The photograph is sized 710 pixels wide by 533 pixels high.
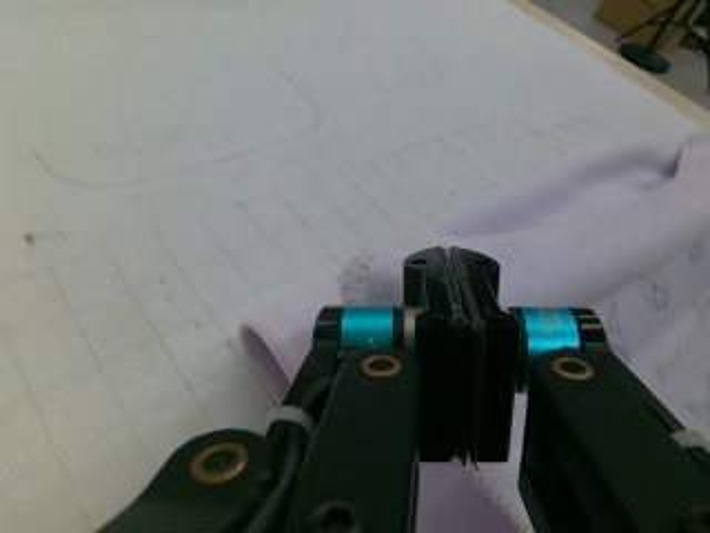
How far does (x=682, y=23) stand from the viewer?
2.287m

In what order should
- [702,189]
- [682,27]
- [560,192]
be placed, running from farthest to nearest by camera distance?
1. [682,27]
2. [560,192]
3. [702,189]

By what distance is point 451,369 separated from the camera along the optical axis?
8.2cm

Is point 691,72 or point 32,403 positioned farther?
point 691,72

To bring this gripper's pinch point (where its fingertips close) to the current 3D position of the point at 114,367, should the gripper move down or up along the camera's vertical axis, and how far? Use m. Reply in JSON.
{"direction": "down", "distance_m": 0.026}

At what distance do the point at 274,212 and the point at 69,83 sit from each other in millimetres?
135

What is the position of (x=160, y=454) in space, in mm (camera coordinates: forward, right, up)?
(154, -59, -58)

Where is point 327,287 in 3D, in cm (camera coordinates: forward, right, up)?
(20.6, -1.1, -0.9)

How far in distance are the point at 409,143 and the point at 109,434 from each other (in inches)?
8.47

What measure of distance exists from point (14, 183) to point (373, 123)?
0.183 meters

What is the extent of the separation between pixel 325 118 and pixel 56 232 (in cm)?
15.4

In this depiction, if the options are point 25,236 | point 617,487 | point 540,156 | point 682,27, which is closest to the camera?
point 617,487

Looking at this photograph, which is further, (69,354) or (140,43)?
(140,43)

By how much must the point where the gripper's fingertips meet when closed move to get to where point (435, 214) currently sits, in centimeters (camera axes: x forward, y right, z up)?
(14.0, 2.3, 3.5)

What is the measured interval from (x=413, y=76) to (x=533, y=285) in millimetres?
222

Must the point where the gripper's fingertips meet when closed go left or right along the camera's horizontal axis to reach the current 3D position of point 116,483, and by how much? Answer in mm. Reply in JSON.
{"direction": "left", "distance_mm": 89}

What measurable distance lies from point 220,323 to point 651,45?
290.6cm

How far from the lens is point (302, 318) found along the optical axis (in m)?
0.187

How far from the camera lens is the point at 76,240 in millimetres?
200

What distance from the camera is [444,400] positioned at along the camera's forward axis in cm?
8.3

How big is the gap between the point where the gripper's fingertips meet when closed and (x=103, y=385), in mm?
119

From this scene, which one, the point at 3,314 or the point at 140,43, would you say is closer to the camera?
the point at 3,314

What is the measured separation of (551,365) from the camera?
7.0 cm

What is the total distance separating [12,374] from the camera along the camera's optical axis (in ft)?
0.531

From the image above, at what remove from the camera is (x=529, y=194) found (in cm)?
27.6

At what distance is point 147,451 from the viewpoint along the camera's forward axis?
0.503 ft

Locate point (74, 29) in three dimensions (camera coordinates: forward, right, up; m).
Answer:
(0.300, -0.165, 0.140)
